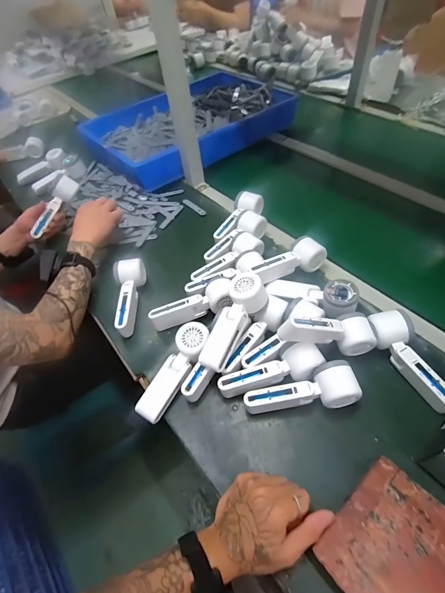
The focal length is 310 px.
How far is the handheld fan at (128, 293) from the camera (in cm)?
61.1
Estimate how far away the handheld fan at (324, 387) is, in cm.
47.3
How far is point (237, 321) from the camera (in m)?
0.491
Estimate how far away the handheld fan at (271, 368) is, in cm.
50.0
